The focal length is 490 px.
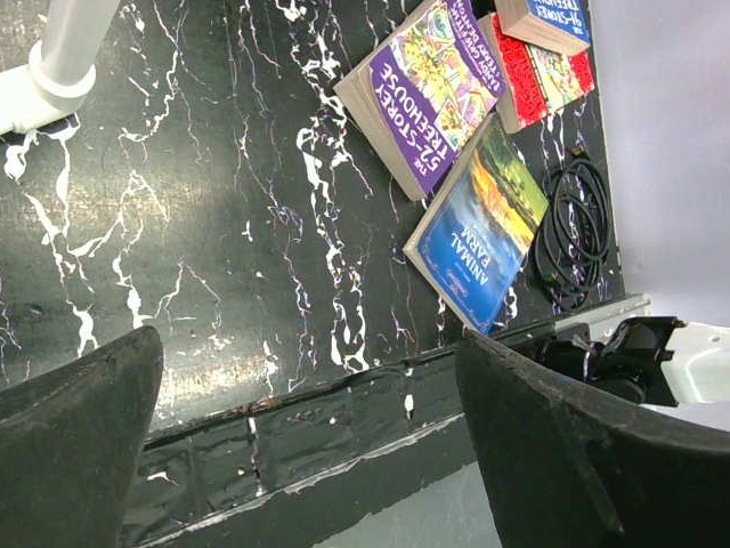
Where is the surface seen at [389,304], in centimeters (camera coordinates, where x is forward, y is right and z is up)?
(46.8, 2.2, -2.8)

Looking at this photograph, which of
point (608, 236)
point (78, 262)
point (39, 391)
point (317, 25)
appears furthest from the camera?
point (608, 236)

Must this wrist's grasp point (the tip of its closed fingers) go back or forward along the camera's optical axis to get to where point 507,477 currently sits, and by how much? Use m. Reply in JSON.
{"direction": "back", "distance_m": 0.033}

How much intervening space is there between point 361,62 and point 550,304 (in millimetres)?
379

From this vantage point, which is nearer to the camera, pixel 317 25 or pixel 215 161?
pixel 215 161

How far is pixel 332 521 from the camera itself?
0.412 metres

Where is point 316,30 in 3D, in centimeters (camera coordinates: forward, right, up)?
(43.1, -4.3, 21.4)

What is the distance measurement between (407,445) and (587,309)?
0.370m

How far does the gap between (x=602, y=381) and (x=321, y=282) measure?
314 mm

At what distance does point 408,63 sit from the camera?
0.463 meters

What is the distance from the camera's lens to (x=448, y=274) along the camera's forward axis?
1.671ft

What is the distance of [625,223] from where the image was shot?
81.3 cm

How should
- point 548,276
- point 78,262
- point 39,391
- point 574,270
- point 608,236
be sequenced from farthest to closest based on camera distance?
point 608,236
point 574,270
point 548,276
point 78,262
point 39,391

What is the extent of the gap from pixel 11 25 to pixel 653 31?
809mm

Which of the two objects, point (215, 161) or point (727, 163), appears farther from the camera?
point (727, 163)

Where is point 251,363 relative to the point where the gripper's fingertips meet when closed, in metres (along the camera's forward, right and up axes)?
(0.225, -0.070, -0.050)

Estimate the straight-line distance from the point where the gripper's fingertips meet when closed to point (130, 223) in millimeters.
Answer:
230

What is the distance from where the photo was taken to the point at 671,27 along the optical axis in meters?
0.734

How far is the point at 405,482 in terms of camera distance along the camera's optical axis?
0.469 metres

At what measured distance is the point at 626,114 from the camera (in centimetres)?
79.0

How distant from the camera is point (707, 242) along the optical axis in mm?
739

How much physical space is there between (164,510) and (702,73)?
32.88 inches

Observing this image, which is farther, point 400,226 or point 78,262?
point 400,226

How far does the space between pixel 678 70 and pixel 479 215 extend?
43.2cm

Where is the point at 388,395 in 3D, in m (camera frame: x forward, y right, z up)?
(0.464, 0.021, -0.113)

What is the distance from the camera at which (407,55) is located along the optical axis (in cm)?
46.0

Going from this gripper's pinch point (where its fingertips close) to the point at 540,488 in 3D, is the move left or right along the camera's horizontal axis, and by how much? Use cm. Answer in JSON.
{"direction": "right", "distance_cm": 5.2}
